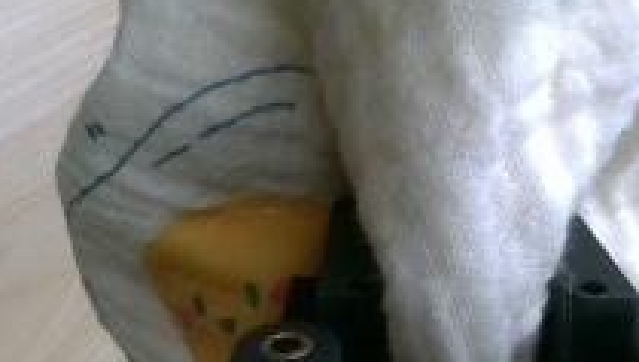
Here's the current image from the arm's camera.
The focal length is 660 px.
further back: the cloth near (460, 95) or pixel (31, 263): pixel (31, 263)
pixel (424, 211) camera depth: 7.4 centimetres
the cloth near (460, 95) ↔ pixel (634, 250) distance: 4.3 centimetres
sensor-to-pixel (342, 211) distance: 9.7 centimetres
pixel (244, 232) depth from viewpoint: 9.8 centimetres
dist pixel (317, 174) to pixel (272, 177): 0.7 centimetres
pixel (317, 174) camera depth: 9.8 centimetres
